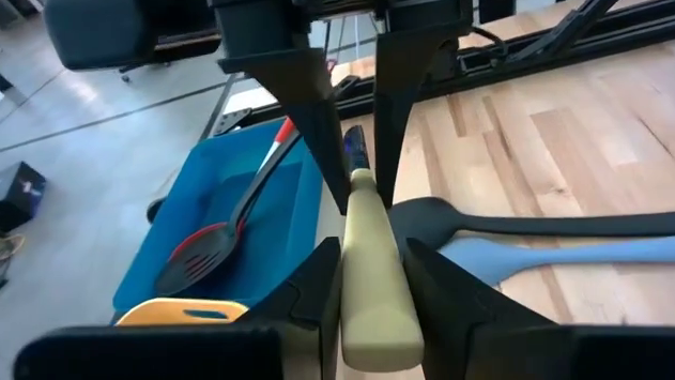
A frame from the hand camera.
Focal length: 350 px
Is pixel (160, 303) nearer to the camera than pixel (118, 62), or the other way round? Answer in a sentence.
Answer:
Pixel (118, 62) is nearer the lens.
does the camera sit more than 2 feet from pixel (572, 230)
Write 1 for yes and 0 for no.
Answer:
0
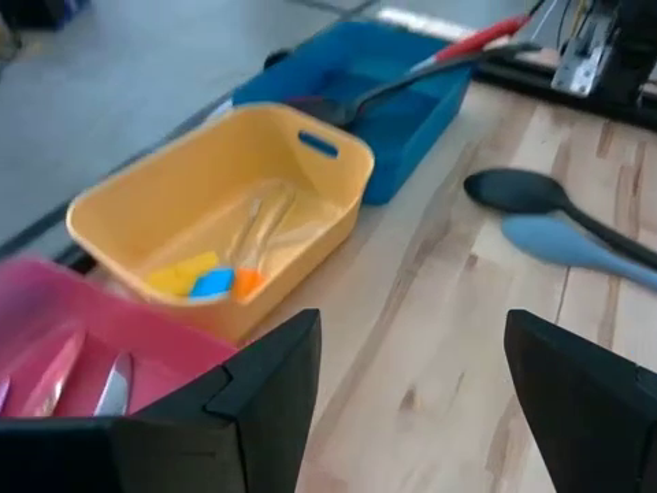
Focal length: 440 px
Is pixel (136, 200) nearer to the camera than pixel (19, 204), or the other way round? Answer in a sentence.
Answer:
Pixel (136, 200) is nearer the lens.
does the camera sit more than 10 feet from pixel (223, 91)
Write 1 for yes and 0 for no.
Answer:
0
